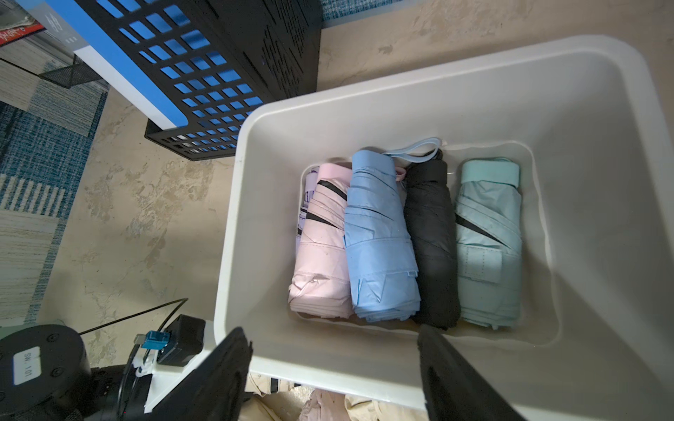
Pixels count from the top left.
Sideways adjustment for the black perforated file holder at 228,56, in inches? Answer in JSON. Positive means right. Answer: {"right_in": -4.0}
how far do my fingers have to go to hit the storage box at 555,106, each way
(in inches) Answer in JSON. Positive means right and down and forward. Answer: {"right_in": 7.1, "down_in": -2.8, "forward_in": 5.7}
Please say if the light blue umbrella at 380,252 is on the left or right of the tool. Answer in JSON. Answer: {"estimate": "right"}
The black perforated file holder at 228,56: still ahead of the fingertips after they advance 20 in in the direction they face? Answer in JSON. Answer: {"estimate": false}
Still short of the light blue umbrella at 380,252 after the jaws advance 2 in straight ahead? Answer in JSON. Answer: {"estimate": true}
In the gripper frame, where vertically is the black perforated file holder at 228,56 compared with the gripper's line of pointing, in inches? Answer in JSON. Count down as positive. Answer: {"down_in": -4.3}
